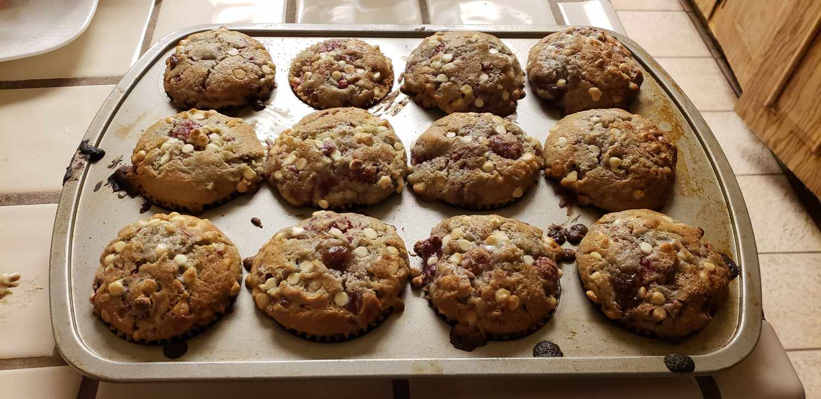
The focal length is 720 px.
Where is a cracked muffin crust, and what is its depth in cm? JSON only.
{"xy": [331, 275], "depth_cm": 37.2}
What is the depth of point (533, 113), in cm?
47.2
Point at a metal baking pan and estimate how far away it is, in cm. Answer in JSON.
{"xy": [415, 221], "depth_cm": 41.8}
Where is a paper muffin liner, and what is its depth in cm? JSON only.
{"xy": [177, 337], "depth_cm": 36.4}
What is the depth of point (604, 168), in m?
0.421
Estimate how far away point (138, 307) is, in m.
0.357
